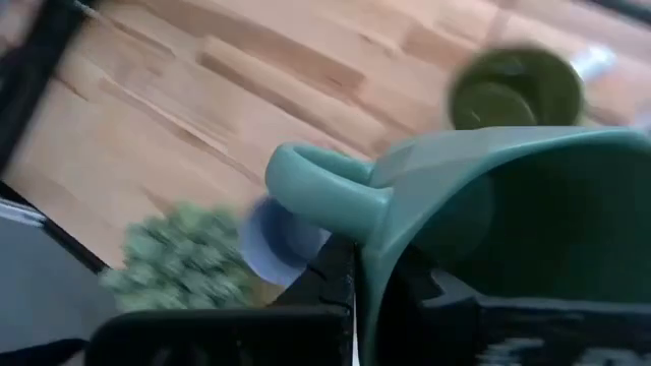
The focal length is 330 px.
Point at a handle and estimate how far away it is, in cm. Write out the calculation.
Pixel: (317, 179)
Opposite edges: (266, 169), (385, 209)
Apparent size = sqrt((385 - 266)^2 + (209 - 169)^2) = 126 px
Physical size ≈ 3.8 cm
Depth = focal length * physical size / apparent size = 330 * 3.8 / 126 = 10.0 cm
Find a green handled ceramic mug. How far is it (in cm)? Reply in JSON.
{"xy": [519, 201], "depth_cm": 12.7}
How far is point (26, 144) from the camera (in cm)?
52.7
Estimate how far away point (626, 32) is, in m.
0.345
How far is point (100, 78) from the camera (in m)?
0.503
